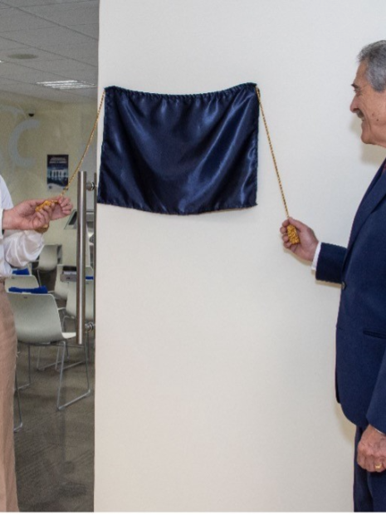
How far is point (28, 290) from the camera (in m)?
3.090
